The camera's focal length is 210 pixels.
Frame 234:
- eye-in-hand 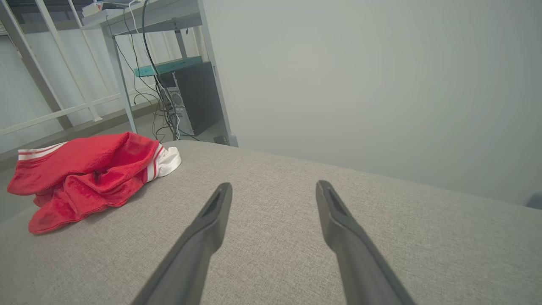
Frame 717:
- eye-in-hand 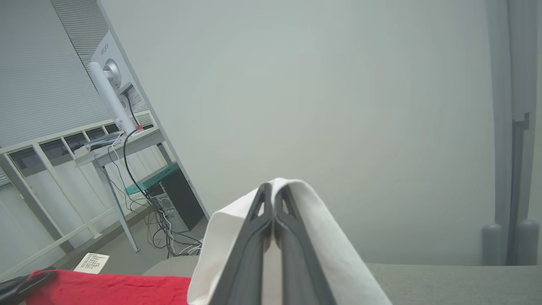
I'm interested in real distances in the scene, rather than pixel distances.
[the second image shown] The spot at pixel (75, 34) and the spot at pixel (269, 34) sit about 1.48m from each other.
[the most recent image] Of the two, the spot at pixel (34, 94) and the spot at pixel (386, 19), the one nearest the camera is the spot at pixel (386, 19).
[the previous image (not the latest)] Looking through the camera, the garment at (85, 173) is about 0.30m away.
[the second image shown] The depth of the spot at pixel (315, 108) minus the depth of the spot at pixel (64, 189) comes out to -0.88m.
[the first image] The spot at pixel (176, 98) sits 1.11m from the camera.
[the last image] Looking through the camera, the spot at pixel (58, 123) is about 1.27m away.
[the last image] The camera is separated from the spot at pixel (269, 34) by 0.48m.
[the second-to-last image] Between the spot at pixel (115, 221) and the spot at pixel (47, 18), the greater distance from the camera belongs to the spot at pixel (47, 18).
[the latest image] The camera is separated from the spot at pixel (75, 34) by 1.23m.
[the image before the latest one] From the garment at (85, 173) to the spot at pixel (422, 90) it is 0.64m.
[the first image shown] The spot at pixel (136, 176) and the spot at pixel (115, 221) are 0.08m apart.
